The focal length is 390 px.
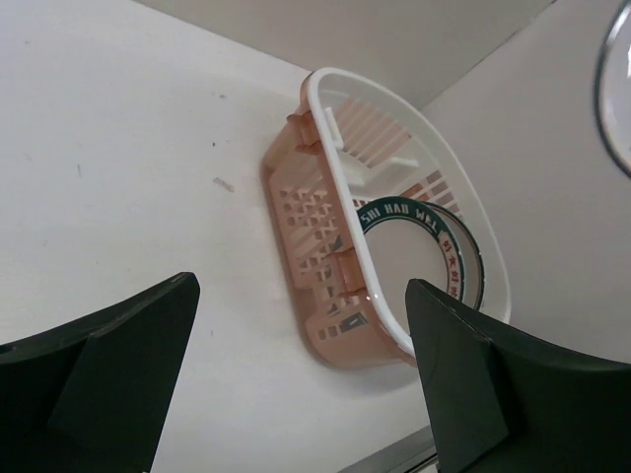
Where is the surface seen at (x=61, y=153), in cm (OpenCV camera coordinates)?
(-27.0, -9.3, 40.8)

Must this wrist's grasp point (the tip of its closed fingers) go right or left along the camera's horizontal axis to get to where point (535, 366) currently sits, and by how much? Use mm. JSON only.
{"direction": "right", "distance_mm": 42}

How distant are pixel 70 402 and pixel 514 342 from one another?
92 mm

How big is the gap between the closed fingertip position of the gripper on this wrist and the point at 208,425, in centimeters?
30.8

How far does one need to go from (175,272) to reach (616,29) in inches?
34.49

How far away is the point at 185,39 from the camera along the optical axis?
606mm

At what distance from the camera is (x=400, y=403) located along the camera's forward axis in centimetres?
56.0

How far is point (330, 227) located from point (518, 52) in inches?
28.30

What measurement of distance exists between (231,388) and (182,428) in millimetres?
62

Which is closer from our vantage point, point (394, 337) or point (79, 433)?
point (79, 433)

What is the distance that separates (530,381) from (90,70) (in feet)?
1.86

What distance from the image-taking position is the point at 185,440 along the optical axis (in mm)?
366

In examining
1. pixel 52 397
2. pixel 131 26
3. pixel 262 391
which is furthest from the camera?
pixel 131 26

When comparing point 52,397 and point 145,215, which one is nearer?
point 52,397

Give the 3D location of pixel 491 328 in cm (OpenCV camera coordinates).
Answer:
(4.2, 2.1, 9.2)

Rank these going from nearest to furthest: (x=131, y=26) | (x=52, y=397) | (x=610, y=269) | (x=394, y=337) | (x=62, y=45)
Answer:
(x=52, y=397) < (x=394, y=337) < (x=62, y=45) < (x=131, y=26) < (x=610, y=269)

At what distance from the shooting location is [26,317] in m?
0.33

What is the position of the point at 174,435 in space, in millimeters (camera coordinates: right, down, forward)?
(-134, 184, 362)

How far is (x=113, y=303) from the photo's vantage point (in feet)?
1.24

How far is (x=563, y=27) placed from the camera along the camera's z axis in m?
0.78

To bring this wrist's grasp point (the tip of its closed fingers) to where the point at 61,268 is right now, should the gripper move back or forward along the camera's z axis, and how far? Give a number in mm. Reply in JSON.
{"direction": "forward", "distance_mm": 211}

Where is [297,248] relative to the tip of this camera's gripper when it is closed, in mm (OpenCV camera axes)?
(-18, -5, 352)

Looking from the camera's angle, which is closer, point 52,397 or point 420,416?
point 52,397

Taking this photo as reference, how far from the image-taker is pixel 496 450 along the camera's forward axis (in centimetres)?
7.6

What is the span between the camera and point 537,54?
2.664 feet

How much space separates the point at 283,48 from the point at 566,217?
0.65 metres

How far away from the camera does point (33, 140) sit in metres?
0.40
